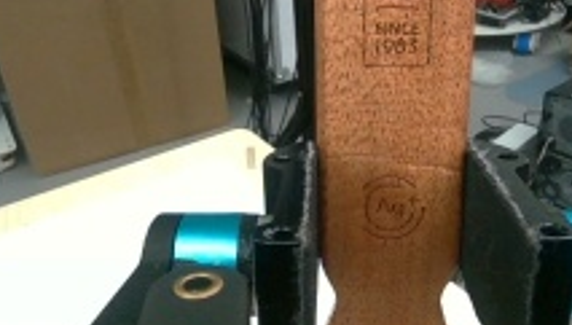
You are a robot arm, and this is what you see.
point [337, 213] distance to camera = 0.10 m
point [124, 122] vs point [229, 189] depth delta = 1.43 m
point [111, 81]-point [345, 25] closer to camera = Point [345, 25]
